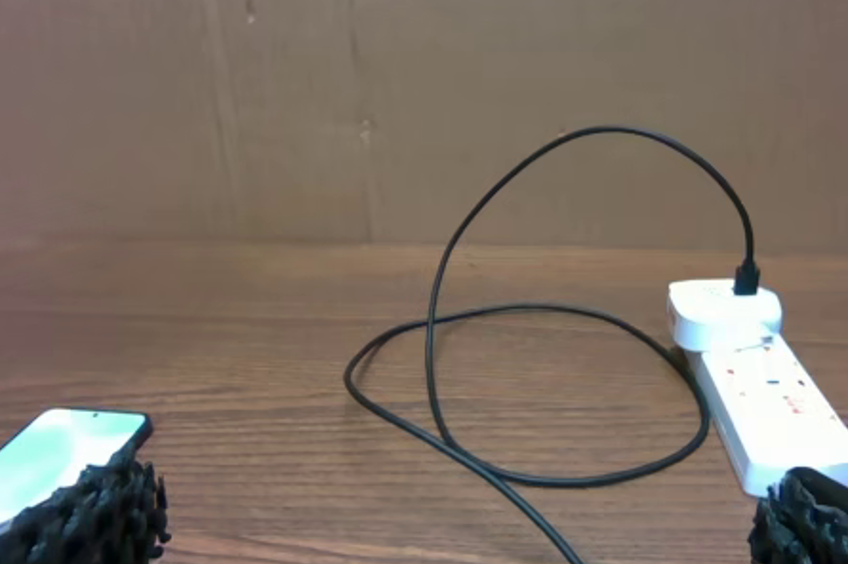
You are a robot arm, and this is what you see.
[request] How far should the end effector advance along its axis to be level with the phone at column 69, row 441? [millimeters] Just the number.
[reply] 216
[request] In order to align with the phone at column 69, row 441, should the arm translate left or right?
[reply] left
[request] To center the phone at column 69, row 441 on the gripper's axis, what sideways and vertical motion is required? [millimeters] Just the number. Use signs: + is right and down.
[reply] (-244, 173)
